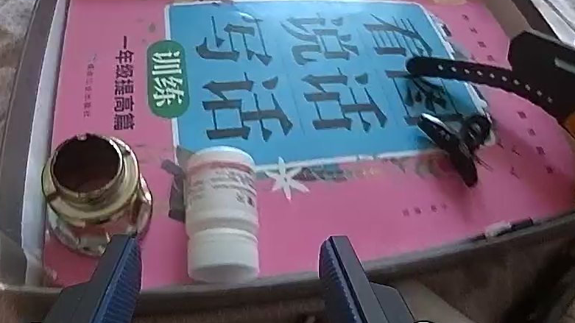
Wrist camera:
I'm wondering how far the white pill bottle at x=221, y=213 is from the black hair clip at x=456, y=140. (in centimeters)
12.0 centimetres.
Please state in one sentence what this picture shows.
The picture shows a gripper above a shallow tray that holds a pink and blue Chinese book cover, a brass-coloured fitting, a white bottle, a black clip and a black strap with holes.
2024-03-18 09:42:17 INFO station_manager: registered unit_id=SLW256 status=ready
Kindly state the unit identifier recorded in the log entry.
The recorded unit identifier is SLW256.
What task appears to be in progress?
Possibly picking up a small object from a tray.
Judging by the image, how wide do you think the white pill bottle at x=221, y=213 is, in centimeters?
2.6 centimetres.
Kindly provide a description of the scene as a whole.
A shallow grey tray contains a pink book or sheet with a blue panel bearing large Chinese characters. A shiny brass-coloured fitting and a white bottle stand towards the left, while a black clip and a perforated black strap are on the right. Two dark, ridged gripper fingers extend into view from the bottom edge.
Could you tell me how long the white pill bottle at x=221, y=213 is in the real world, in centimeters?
5.0 centimetres.
